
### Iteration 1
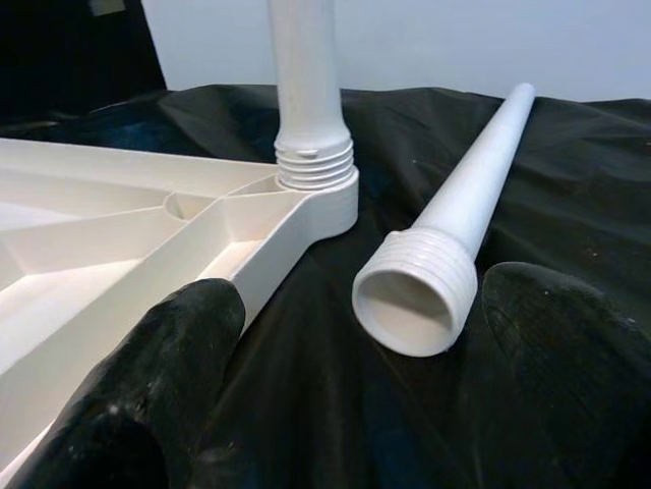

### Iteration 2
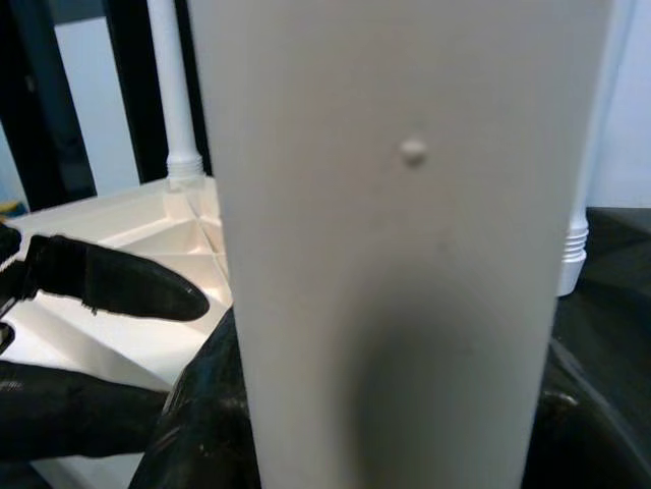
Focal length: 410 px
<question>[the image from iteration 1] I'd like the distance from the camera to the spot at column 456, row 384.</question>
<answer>0.169 m</answer>
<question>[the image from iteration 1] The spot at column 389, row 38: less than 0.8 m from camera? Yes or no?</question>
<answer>yes</answer>
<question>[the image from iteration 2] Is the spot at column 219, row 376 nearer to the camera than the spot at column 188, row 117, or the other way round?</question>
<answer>the spot at column 219, row 376</answer>
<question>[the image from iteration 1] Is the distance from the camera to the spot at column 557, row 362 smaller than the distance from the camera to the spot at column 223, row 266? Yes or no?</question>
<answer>yes</answer>
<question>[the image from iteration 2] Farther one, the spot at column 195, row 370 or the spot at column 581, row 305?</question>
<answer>the spot at column 581, row 305</answer>
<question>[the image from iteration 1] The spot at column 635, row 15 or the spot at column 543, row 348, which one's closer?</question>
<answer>the spot at column 543, row 348</answer>
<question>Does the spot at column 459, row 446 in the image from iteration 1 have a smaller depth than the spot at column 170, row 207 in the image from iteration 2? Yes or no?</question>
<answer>yes</answer>
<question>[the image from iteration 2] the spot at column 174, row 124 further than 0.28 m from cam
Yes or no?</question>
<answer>yes</answer>
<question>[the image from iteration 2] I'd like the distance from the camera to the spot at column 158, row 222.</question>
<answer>0.492 m</answer>
